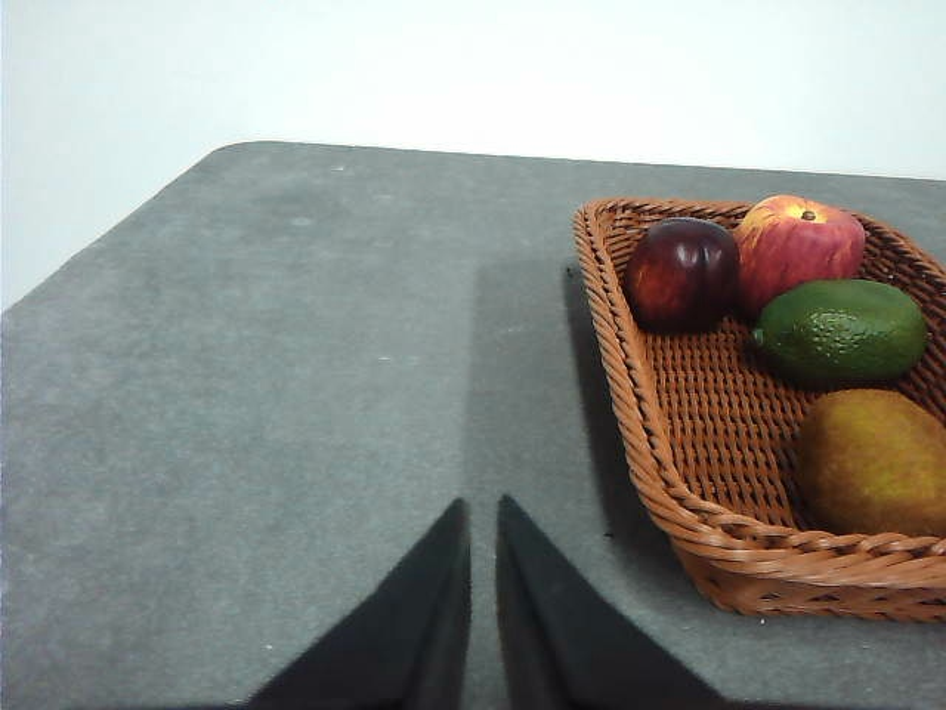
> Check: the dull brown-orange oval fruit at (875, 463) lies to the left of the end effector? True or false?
false
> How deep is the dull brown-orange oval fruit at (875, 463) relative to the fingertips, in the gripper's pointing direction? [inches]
4.3 in
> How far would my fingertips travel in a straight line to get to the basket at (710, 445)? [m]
0.217 m
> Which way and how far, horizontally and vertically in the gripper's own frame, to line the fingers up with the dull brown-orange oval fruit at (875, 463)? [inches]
right by 5.5 in, then down by 2.0 in
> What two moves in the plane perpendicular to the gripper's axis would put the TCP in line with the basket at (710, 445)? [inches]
right by 4.1 in, then down by 3.1 in
